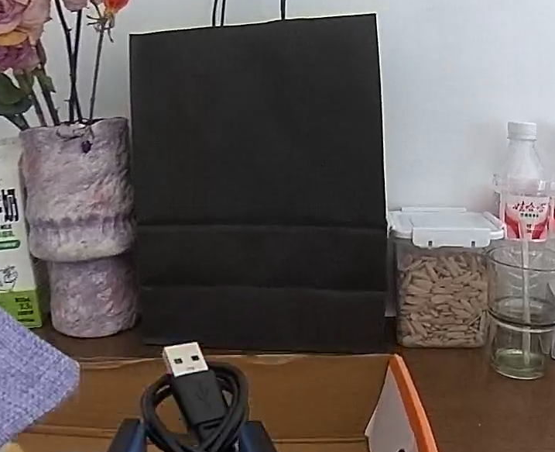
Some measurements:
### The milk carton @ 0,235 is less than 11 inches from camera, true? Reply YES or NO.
NO.

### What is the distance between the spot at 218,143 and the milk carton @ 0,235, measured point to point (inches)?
11.5 inches.

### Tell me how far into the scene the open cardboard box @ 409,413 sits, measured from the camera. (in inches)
12.7 inches.

